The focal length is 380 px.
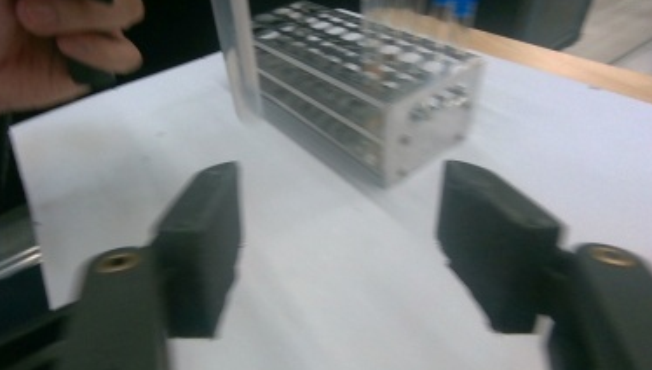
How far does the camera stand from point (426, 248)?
0.837ft

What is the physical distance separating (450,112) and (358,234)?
0.409 ft

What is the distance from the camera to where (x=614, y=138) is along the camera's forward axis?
323mm

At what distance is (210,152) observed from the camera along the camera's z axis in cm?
35.7

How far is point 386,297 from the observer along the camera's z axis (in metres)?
0.230

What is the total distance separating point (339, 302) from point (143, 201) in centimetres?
19.1

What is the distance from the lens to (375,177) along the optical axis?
31.3cm

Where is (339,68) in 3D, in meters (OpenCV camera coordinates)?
(0.010, -0.091, 0.300)

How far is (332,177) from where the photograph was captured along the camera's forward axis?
317 millimetres

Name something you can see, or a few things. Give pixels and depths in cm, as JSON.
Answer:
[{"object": "grey metal rack", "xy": [363, 89], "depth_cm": 27.3}]

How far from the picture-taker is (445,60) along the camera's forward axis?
29.4 centimetres

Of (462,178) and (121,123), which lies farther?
(121,123)

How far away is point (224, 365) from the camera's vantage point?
205 mm

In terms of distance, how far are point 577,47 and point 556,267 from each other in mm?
2371

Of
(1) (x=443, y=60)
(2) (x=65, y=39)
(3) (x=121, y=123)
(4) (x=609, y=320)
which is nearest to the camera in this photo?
(4) (x=609, y=320)

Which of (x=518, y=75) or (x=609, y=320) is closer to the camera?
(x=609, y=320)

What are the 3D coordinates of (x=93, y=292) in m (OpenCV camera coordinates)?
(-0.040, 0.018, 0.063)

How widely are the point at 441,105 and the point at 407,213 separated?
8.7 centimetres
